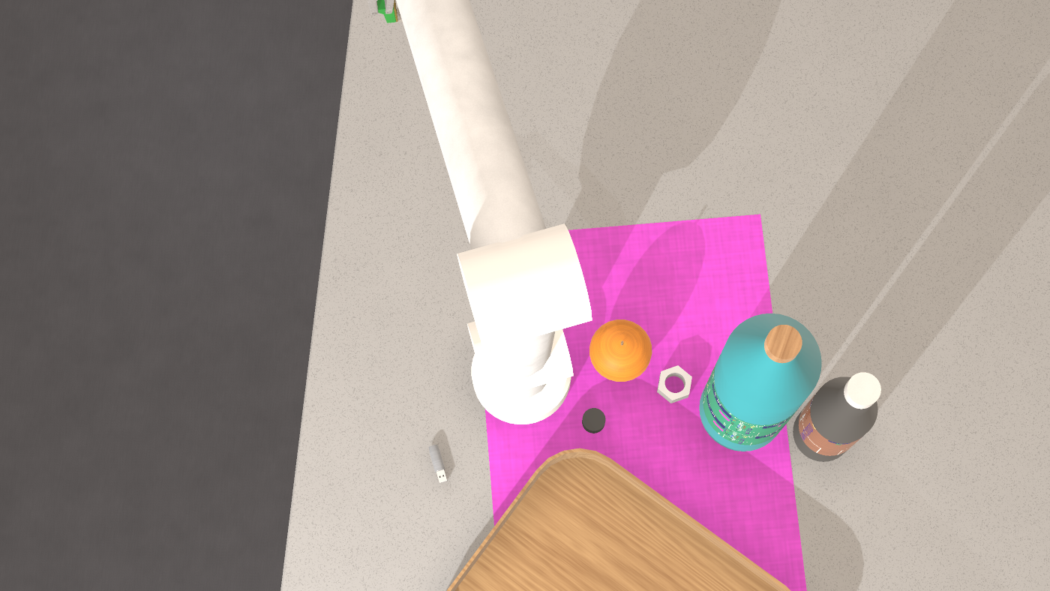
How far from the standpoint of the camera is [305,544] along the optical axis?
1.690m

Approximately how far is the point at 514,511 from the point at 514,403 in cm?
10.9

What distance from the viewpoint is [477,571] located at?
1.678 meters

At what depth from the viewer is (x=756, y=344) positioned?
1.451m

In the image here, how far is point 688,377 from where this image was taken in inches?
67.32

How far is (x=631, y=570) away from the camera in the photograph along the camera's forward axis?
1.677m

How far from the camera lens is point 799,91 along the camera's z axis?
180.4cm

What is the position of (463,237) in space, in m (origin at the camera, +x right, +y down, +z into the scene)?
(-0.065, -0.061, 1.768)

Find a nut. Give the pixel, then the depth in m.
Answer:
(677, 373), 1.714 m

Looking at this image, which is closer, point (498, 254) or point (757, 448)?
point (498, 254)

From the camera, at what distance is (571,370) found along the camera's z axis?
158.5 centimetres

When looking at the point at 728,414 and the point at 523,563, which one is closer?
the point at 728,414

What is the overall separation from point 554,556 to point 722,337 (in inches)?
11.24

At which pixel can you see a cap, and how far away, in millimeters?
(593, 420), 1702 millimeters

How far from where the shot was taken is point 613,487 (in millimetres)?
1697

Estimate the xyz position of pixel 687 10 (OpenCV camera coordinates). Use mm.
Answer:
(177, -311, 1828)

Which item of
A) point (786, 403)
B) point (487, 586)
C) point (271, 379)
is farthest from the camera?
point (271, 379)

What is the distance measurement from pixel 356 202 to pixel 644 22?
0.370 metres

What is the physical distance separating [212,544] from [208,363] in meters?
0.288
